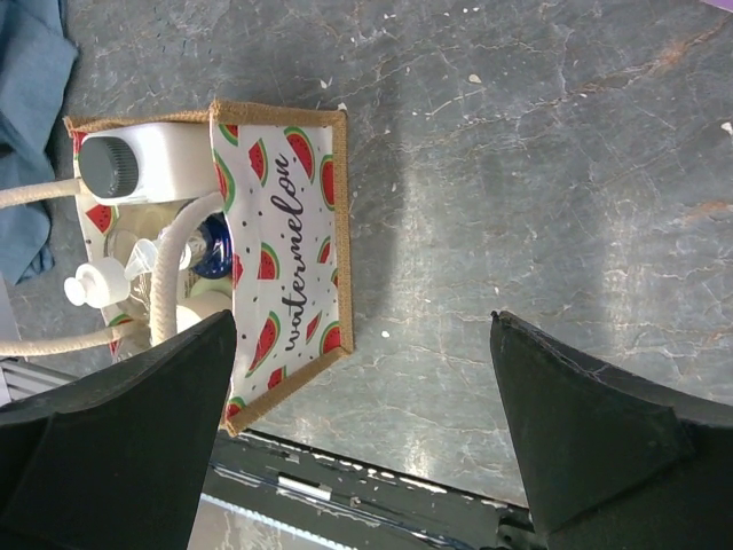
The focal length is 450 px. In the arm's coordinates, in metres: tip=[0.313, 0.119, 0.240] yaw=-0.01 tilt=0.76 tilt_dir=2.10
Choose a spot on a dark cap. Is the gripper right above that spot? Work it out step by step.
Dark cap: at (108, 163)
Where the gripper would land: (490, 232)
Gap right in the image ≈ -0.182 m
Gap up in the image ≈ 0.052 m
Image right, in the arm's axes = (cos(yaw), sin(yaw)) = (cos(-0.01), sin(-0.01)) = (1.000, -0.010)
Image up, in the arm's axes = (-sin(yaw), cos(yaw)) = (0.010, 1.000)
Move = gap right × image right + gap up × image up = -0.182 × (1.000, -0.010) + 0.052 × (0.010, 1.000) = (-0.181, 0.054) m
Goal = tip + move = (0.313, 0.119) + (-0.181, 0.054) = (0.132, 0.173) m
Distance to move = √((-0.181)² + 0.054²) = 0.189 m
Lined up (within 0.02 m)? 0.189 ≥ 0.02, so no
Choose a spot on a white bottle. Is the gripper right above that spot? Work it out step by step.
White bottle: at (154, 160)
Where the gripper would land: (490, 232)
Gap right in the image ≈ -0.164 m
Gap up in the image ≈ 0.053 m
Image right, in the arm's axes = (cos(yaw), sin(yaw)) = (cos(-0.01), sin(-0.01)) = (1.000, -0.010)
Image up, in the arm's axes = (-sin(yaw), cos(yaw)) = (0.010, 1.000)
Move = gap right × image right + gap up × image up = -0.164 × (1.000, -0.010) + 0.053 × (0.010, 1.000) = (-0.163, 0.055) m
Goal = tip + move = (0.313, 0.119) + (-0.163, 0.055) = (0.150, 0.174) m
Distance to move = √((-0.163)² + 0.055²) = 0.172 m
Lined up (within 0.02 m)? 0.172 ≥ 0.02, so no
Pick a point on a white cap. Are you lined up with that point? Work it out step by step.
White cap: at (100, 285)
Where the gripper would land: (490, 232)
Gap right in the image ≈ -0.209 m
Gap up in the image ≈ -0.024 m
Image right, in the arm's axes = (cos(yaw), sin(yaw)) = (cos(-0.01), sin(-0.01)) = (1.000, -0.010)
Image up, in the arm's axes = (-sin(yaw), cos(yaw)) = (0.010, 1.000)
Move = gap right × image right + gap up × image up = -0.209 × (1.000, -0.010) + (-0.024) × (0.010, 1.000) = (-0.209, -0.022) m
Goal = tip + move = (0.313, 0.119) + (-0.209, -0.022) = (0.104, 0.097) m
Distance to move = √((-0.209)² + (-0.022)²) = 0.210 m
Lined up (within 0.02 m)? 0.210 ≥ 0.02, so no
